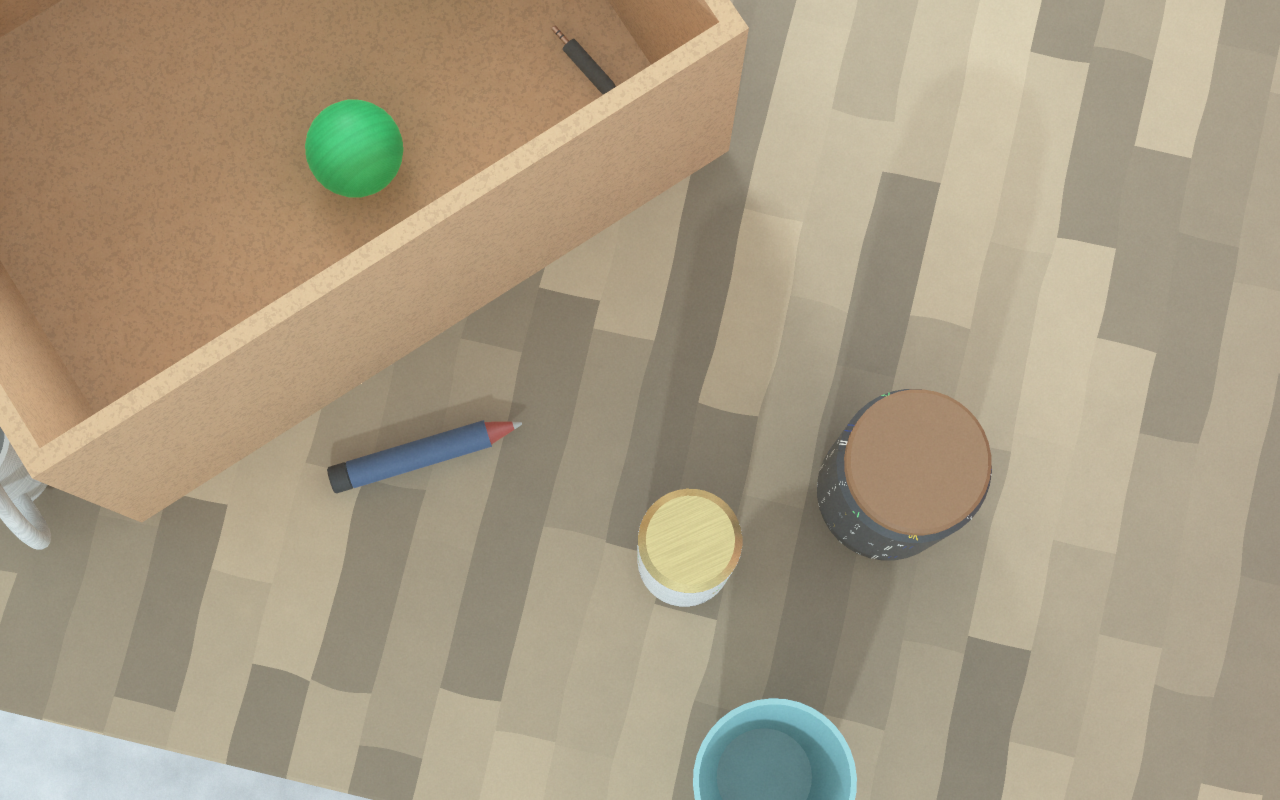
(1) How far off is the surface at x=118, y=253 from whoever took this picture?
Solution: 121.7 cm
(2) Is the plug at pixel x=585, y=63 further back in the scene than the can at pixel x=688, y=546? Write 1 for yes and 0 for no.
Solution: 1
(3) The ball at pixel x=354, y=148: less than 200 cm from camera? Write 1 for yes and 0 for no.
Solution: 1
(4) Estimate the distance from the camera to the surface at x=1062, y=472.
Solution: 120.2 cm
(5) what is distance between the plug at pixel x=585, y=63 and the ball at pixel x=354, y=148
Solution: 14.9 cm
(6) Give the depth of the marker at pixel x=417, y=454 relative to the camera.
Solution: 118.7 cm
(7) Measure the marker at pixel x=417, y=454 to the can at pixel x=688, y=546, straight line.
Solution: 20.0 cm
